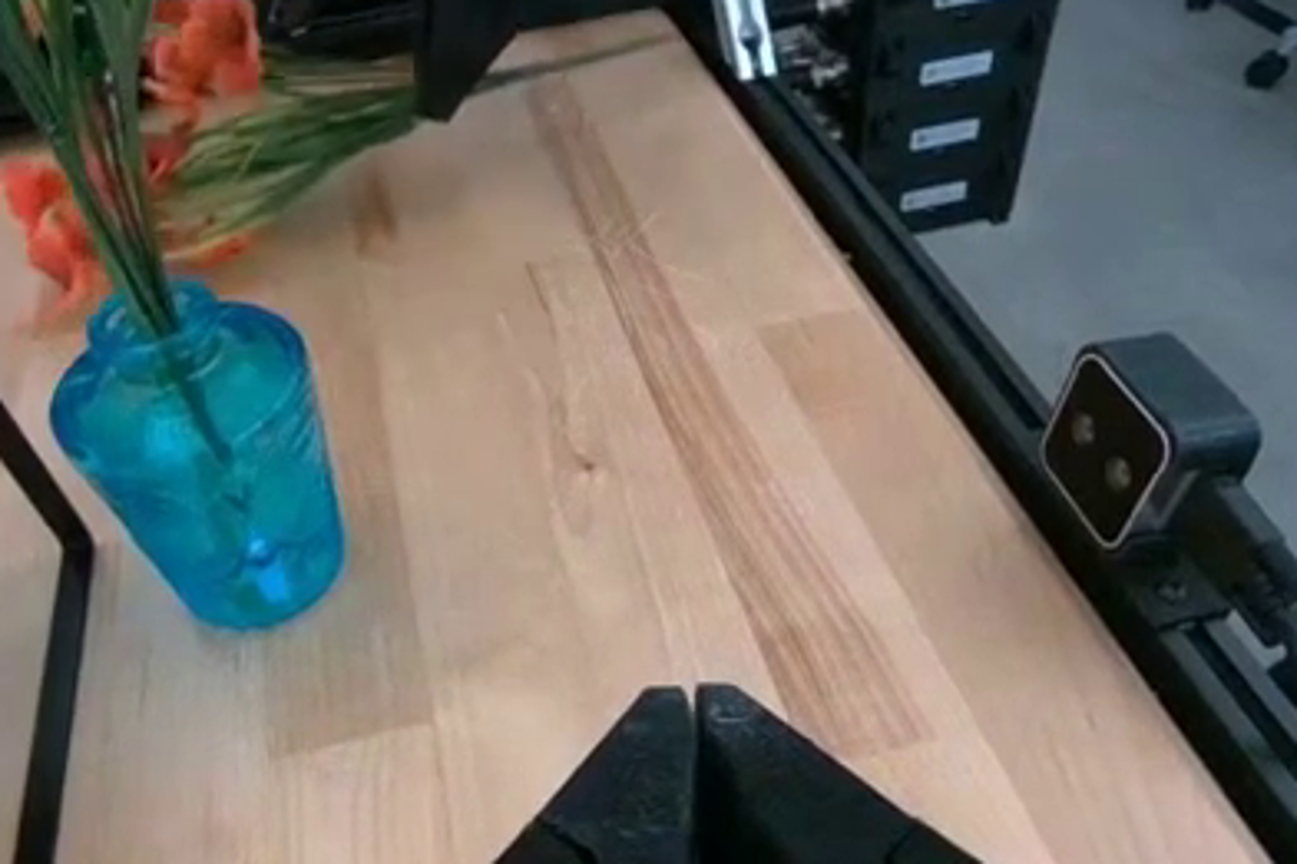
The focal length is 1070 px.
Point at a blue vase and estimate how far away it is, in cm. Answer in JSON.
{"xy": [186, 412], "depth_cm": 27.8}
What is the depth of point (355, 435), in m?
0.390
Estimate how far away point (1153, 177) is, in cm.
196.9
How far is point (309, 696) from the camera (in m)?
0.314
